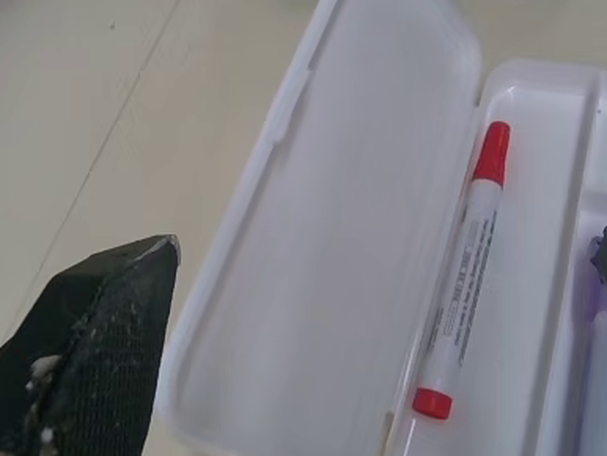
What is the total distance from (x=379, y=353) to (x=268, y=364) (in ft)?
0.175

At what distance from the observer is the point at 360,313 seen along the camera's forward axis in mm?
224

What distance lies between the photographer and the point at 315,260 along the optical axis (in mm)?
208

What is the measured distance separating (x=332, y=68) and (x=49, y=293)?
154mm

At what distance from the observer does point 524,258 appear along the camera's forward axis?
249mm

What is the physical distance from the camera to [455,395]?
233mm

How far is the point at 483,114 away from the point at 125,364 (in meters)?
0.234

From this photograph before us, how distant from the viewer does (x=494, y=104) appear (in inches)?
11.10

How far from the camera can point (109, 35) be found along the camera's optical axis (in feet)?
1.260

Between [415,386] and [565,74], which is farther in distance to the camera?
[565,74]

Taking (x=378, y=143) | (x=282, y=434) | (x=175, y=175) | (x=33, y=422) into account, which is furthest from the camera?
(x=175, y=175)

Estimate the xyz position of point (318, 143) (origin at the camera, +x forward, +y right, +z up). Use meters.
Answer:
(0.209, 0.005, 0.028)

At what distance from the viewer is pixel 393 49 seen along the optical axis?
0.783ft

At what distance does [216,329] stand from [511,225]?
0.452 ft

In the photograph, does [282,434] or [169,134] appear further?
[169,134]

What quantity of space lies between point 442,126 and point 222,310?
0.434 ft

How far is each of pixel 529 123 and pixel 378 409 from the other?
0.470 feet

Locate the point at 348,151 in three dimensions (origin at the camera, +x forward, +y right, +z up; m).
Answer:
(0.220, 0.016, 0.027)

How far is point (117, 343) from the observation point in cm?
7.8

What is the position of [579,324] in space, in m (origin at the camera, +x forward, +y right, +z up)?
(0.235, 0.106, -0.037)

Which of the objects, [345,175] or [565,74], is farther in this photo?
[565,74]

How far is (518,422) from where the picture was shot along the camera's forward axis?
0.226 m

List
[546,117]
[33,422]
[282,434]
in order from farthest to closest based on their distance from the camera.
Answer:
[546,117], [282,434], [33,422]
